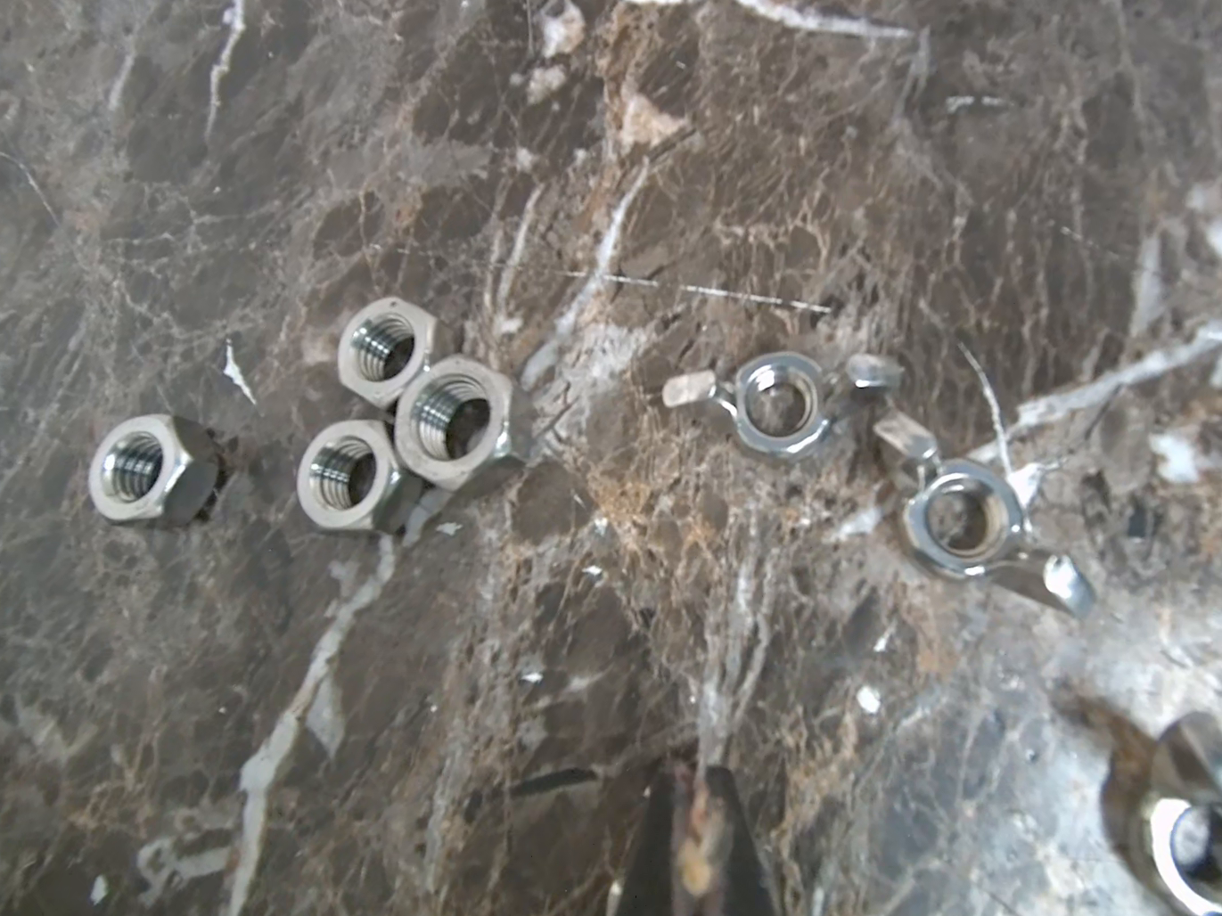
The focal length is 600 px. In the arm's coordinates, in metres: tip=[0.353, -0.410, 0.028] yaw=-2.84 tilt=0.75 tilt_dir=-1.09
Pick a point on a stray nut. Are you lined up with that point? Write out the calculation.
Stray nut: pixel (464, 413)
Where the gripper would land if lowered vertically: (705, 775)
Gap right in the picture: about -0.051 m
Gap up in the picture: about 0.066 m
Picture right, in the arm's axes = (cos(yaw), sin(yaw)) = (cos(-2.84), sin(-2.84)) = (-0.955, -0.297)
Picture up, in the arm's axes = (-sin(yaw), cos(yaw)) = (0.297, -0.955)
Move = gap right * picture right + gap up * picture up = -0.051 * (-0.955, -0.297) + 0.066 * (0.297, -0.955) = (0.068, -0.048) m
Target = tip + move = (0.353, -0.410) + (0.068, -0.048) = (0.421, -0.458) m
Length of the move = sqrt(0.068^2 + (-0.048)^2) = 0.083 m
Lined up (within 0.02 m)? 0.083 >= 0.02, so no
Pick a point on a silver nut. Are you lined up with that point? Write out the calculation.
Silver nut: pixel (156, 457)
Where the gripper would land if lowered vertically: (705, 775)
Gap right in the picture: about -0.122 m
Gap up in the picture: about 0.059 m
Picture right, in the arm's axes = (cos(yaw), sin(yaw)) = (cos(-2.84), sin(-2.84)) = (-0.955, -0.297)
Picture up, in the arm's axes = (-sin(yaw), cos(yaw)) = (0.297, -0.955)
Move = gap right * picture right + gap up * picture up = -0.122 * (-0.955, -0.297) + 0.059 * (0.297, -0.955) = (0.134, -0.020) m
Target = tip + move = (0.353, -0.410) + (0.134, -0.020) = (0.487, -0.430) m
Length of the move = sqrt(0.134^2 + (-0.020)^2) = 0.135 m
Lined up (within 0.02 m)? 0.135 >= 0.02, so no
